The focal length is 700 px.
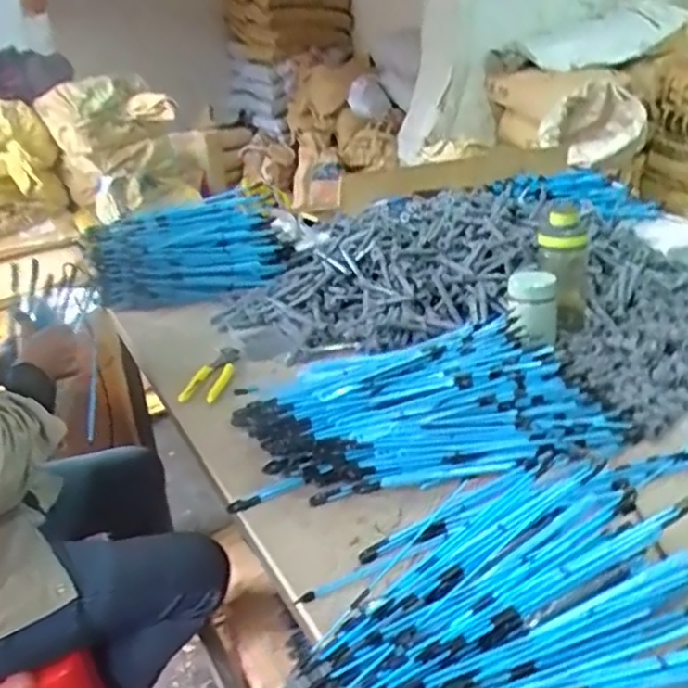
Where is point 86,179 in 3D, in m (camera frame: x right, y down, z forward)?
(-0.760, -0.486, 2.077)

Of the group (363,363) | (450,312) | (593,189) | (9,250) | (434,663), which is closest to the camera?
(434,663)

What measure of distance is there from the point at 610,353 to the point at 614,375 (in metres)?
0.052

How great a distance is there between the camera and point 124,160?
7.352ft

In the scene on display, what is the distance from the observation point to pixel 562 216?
0.981 m

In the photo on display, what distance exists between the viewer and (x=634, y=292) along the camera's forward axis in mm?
1049

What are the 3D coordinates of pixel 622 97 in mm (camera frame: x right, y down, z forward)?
(993, -877, 2504)

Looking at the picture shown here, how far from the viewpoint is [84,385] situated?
1.242 m

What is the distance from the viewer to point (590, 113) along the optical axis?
8.516 feet

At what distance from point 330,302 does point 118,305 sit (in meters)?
0.407

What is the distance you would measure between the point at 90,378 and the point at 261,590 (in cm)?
53.2

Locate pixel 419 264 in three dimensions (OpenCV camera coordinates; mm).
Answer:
(122, -128, 1137)

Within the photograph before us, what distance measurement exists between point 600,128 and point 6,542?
242.4 cm

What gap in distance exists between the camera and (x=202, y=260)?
4.175 ft

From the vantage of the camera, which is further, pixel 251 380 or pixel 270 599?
pixel 270 599

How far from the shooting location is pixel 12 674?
35.26 inches

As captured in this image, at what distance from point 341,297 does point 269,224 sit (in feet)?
1.041

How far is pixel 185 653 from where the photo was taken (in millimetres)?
1495

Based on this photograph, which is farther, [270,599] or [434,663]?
[270,599]

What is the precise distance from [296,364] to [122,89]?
1.185 meters

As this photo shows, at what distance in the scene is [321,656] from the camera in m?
0.480

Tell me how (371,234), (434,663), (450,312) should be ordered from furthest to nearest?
1. (371,234)
2. (450,312)
3. (434,663)

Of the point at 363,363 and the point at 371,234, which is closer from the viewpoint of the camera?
the point at 363,363
